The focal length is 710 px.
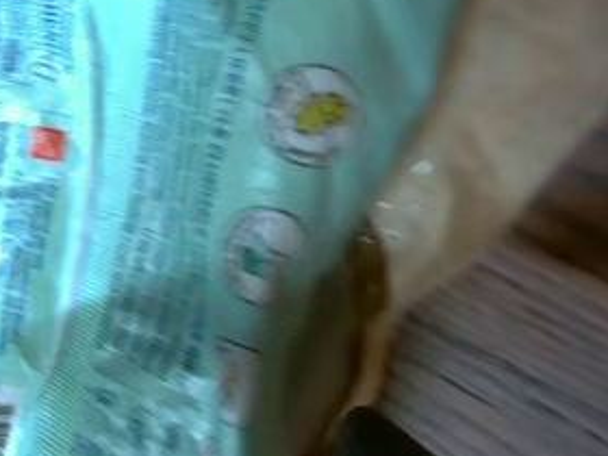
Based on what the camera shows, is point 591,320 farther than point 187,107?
Yes

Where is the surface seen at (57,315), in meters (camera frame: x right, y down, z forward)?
(-0.040, 0.014, 0.110)

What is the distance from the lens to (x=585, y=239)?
0.120 meters

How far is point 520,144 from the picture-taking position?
4.74 inches

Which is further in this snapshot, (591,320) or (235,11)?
(591,320)

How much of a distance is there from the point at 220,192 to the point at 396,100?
0.099ft

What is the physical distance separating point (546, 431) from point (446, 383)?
1.7 centimetres

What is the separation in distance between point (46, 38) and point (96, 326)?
0.150 feet

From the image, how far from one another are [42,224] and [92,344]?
21mm

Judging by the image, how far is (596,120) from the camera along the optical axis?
0.115 m

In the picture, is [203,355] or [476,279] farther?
[476,279]

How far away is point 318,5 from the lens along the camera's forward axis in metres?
0.101

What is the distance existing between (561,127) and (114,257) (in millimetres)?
71

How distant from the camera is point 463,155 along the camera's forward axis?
12.3cm

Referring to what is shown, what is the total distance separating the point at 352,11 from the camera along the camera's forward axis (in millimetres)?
103

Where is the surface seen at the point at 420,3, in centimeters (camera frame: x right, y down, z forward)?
(1.6, -3.3, 10.6)

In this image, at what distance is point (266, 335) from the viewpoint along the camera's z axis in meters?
0.107

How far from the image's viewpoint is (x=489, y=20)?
11.7 centimetres

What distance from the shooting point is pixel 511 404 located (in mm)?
133

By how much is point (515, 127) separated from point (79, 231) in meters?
0.071

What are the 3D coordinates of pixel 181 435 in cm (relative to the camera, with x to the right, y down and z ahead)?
(-1.9, 3.1, 10.6)
